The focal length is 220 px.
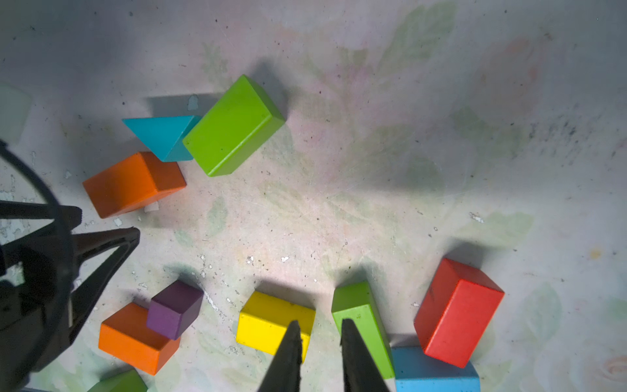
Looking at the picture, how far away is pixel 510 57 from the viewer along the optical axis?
13.8 cm

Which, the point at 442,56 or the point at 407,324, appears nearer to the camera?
the point at 442,56

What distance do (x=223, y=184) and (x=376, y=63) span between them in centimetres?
14.3

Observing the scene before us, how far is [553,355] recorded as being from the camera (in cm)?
17.2

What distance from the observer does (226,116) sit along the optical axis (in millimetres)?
141

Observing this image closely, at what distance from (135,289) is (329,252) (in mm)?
202

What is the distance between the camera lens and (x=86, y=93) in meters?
0.186

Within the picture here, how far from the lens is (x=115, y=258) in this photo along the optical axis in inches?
6.44

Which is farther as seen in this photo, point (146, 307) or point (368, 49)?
point (146, 307)

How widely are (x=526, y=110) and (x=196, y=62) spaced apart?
9.13 inches

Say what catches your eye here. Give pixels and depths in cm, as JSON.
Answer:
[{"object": "green brick", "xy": [233, 125], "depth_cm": 14.1}]

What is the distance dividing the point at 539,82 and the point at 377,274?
0.525 feet

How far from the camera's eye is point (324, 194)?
173 millimetres

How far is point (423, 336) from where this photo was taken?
0.163 meters

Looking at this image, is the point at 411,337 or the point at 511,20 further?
the point at 411,337

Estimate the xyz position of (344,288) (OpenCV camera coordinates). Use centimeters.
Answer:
(2.5, 6.9, 18.3)

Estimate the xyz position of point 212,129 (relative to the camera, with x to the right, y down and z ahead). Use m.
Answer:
(-0.067, -0.043, 0.144)

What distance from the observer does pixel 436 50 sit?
0.143 meters
